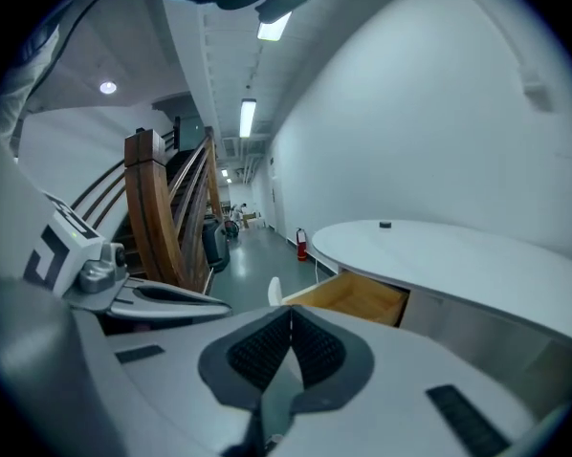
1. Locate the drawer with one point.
(x=354, y=299)
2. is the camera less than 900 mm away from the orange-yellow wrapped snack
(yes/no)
I can't answer that: there isn't an orange-yellow wrapped snack in the photo.
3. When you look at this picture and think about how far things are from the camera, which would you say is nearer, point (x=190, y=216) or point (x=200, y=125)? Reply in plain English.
That would be point (x=190, y=216).
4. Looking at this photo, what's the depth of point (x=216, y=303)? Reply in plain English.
135 mm or so.
